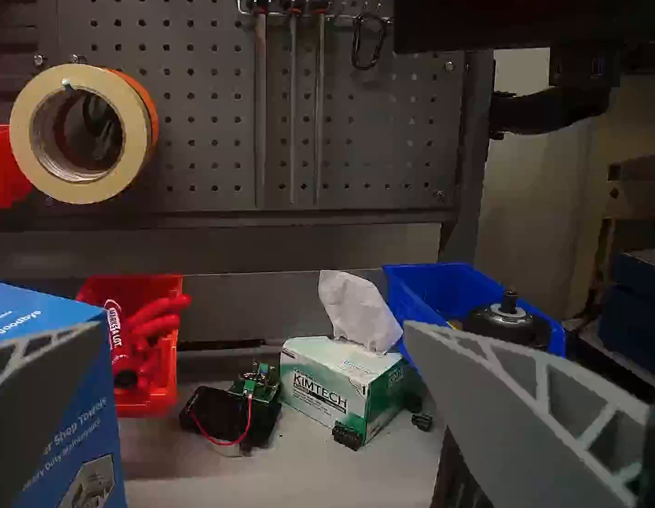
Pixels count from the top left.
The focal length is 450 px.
What's the depth to the point at 628,88, in cm?
Answer:
63.0
What depth would a depth sensor at the camera report for the point at 129,383, in cm?
Answer:
33.5
please estimate depth for the point at 152,345
(in cm)
Answer:
37.3
Say which is more distant from the camera: the point at 518,327 or the point at 1,275.
Answer:
point at 1,275
